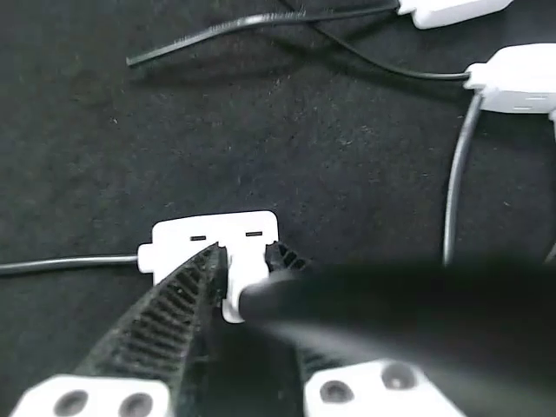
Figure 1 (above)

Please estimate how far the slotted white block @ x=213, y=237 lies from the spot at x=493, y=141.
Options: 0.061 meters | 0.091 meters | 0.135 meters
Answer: 0.135 meters
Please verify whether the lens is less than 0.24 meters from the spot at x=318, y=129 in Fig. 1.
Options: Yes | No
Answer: Yes
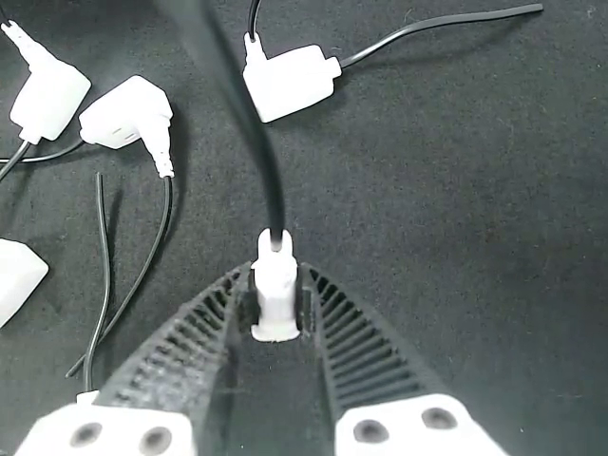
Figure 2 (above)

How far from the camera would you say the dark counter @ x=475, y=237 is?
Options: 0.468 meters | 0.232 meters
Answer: 0.232 meters
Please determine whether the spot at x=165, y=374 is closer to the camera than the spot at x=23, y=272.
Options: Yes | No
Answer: Yes
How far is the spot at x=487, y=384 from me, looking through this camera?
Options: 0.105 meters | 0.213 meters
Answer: 0.213 meters
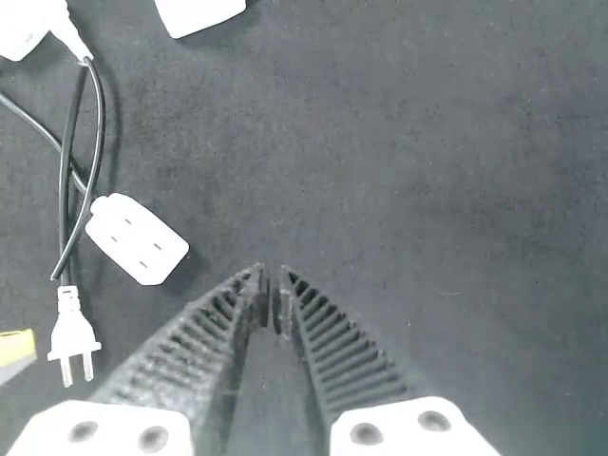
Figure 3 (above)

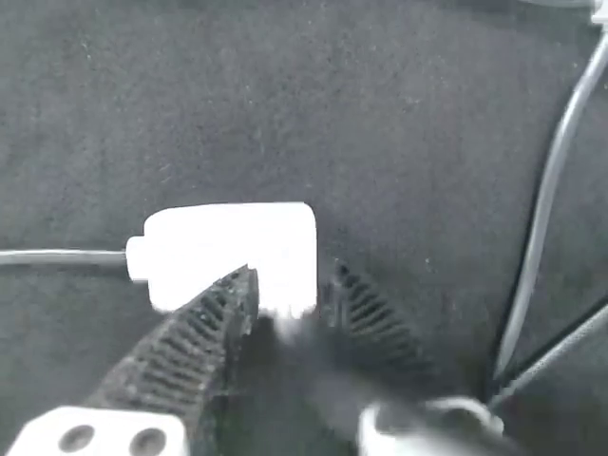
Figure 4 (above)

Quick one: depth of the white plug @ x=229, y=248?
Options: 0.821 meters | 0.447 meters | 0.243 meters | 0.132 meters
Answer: 0.132 meters
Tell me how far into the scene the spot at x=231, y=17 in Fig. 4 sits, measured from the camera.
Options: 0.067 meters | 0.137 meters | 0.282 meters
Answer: 0.137 meters
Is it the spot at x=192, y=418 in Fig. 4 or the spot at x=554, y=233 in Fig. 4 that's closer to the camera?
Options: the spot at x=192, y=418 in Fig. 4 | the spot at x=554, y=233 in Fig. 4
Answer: the spot at x=192, y=418 in Fig. 4
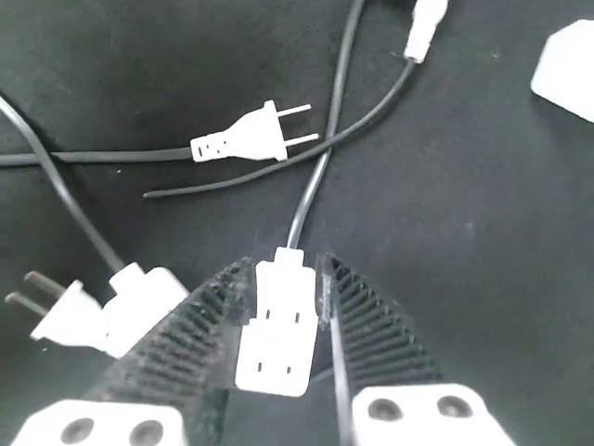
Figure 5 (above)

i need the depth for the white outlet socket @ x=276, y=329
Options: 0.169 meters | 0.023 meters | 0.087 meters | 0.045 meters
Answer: 0.169 meters
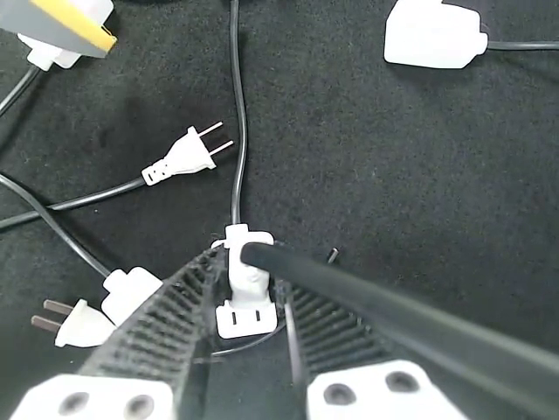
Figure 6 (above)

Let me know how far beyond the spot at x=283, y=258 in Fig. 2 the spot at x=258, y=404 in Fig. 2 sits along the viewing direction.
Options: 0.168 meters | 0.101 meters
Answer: 0.101 meters
